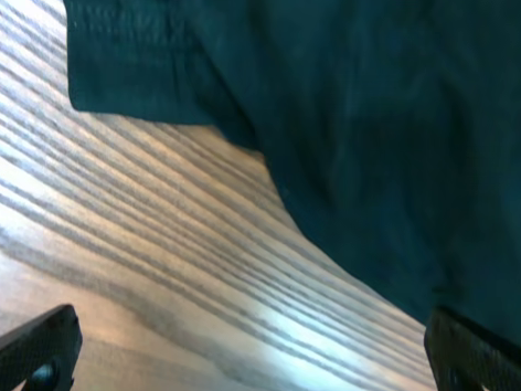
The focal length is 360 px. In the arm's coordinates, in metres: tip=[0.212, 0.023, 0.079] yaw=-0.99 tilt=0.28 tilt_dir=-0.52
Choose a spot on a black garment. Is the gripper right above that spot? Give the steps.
Black garment: pixel (415, 103)
Going straight down, the gripper lands at: (208, 202)
Gap right in the picture ≈ 0.113 m
Gap up in the picture ≈ 0.049 m
Picture right, in the arm's axes = (cos(yaw), sin(yaw)) = (cos(-0.99), sin(-0.99)) = (0.549, -0.836)
Picture up, in the arm's axes = (-sin(yaw), cos(yaw)) = (0.836, 0.549)
Move = gap right × picture right + gap up × picture up = 0.113 × (0.549, -0.836) + 0.049 × (0.836, 0.549) = (0.103, -0.068) m
New position = tip + move = (0.212, 0.023) + (0.103, -0.068) = (0.315, -0.045) m
Distance to move = √(0.103² + (-0.068)²) = 0.123 m
Lined up (within 0.02 m)? 0.123 ≥ 0.02, so no
